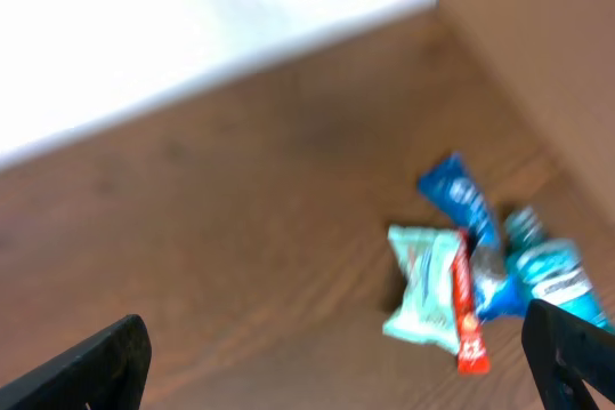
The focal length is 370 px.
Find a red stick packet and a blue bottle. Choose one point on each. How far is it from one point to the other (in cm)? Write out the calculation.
Red stick packet: at (472, 359), depth ≈ 40.8 cm
Blue bottle: at (543, 260), depth ≈ 41.4 cm
Offset in the image plane ≈ 13.6 cm
Depth offset = 41.4 − 40.8 = 0.6 cm
Distance = √(offset in the image plane² + depth offset²) = √(13.6² + 0.6²) = 13.6 cm
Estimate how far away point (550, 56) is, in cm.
46.9
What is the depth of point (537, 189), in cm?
49.1
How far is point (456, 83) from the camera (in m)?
0.553
